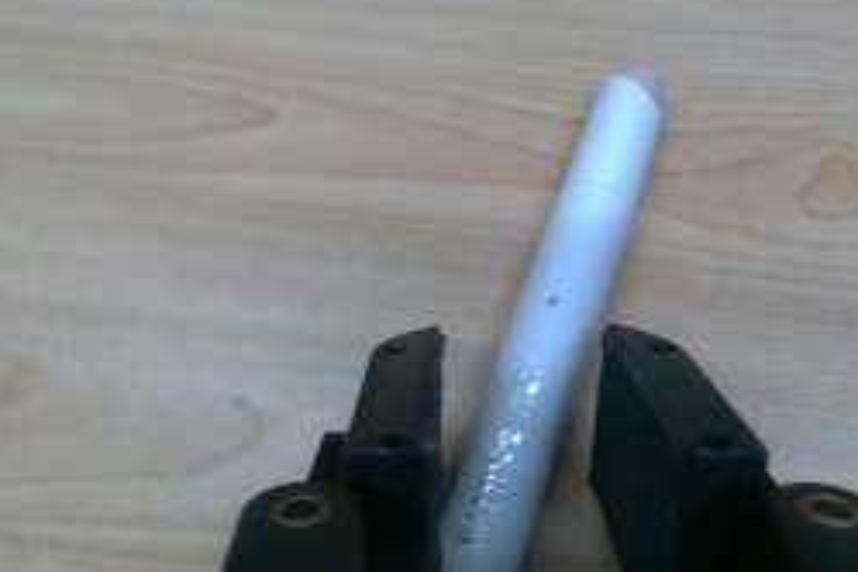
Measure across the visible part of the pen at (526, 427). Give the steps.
True size ≈ 1.1 cm
Edges: (481, 412), (559, 439)
Apparent size = √((559 − 481)² + (439 − 412)²) = 83 px
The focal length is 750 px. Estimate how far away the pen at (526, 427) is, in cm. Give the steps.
Depth = focal length × true size / apparent size = 750 × 1.1 / 83 = 9.9 cm
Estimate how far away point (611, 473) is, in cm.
9.3
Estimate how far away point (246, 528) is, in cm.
6.6
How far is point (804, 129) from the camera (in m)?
0.136
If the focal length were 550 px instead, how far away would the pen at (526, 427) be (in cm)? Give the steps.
Depth = focal length × true size / apparent size = 550 × 1.1 / 83 = 7.3 cm
